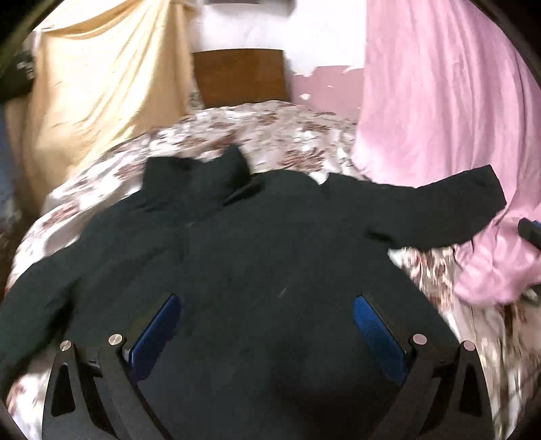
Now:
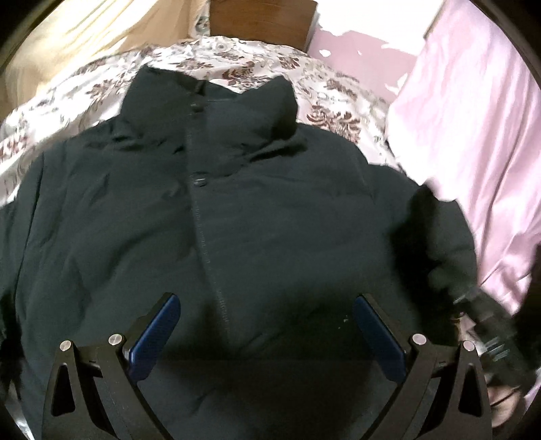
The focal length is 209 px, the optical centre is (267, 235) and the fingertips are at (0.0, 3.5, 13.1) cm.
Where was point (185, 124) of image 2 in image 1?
[179, 190]
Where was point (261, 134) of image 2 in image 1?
[227, 187]
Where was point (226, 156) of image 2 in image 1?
[206, 205]
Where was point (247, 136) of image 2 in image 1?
[218, 190]
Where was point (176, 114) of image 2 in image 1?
[173, 185]
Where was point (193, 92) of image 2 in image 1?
[182, 168]
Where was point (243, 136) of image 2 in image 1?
[215, 191]
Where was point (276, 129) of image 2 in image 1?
[236, 182]
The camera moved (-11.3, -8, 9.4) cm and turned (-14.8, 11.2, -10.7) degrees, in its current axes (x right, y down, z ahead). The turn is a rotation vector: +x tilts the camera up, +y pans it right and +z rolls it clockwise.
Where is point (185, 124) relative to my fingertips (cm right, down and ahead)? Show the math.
In image 1: (179, 190)
Lens distortion: large, but it mostly cancels out here
Corrected for the turn = (179, 190) rotated by (14.8, -11.2, 10.7) degrees = (130, 95)
Shift in x = 130 - 185 = -55 px
Pixels from centre = 130 - 267 = -137 px
Depth = (focal length * move right - pixels from centre * move ahead) / shift = (209 * (-11.3) - (-137) * 9.4) / (-55) = (-2361.7 - (-1287.8)) / (-55) = -1073.9 / (-55) = 19.5 cm
Right of the camera ~ -9.1 cm
Down from the camera ~ -12.2 cm
Offset = (right, down, depth) - fingertips = (-9.1, -12.2, 19.5) - (0.0, 3.5, 13.1) = (-9.1, -15.7, 6.4) cm
Between the fingers? no
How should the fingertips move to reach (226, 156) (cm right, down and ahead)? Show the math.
In image 1: (206, 205)
Lens distortion: small
Corrected for the turn = (206, 205) rotated by (14.8, -11.2, 10.7) degrees = (164, 124)
Shift in x = 164 - 226 = -62 px
Pixels from centre = 164 - 267 = -103 px
Depth = (focal length * move right - pixels from centre * move ahead) / shift = (209 * (-11.3) - (-103) * 9.4) / (-62) = (-2361.7 - (-968.2)) / (-62) = -1393.5 / (-62) = 22.5 cm
Right of the camera ~ -4.7 cm
Down from the camera ~ -9.0 cm
Offset = (right, down, depth) - fingertips = (-4.7, -9.0, 22.5) - (0.0, 3.5, 13.1) = (-4.7, -12.5, 9.4) cm
Between the fingers? no
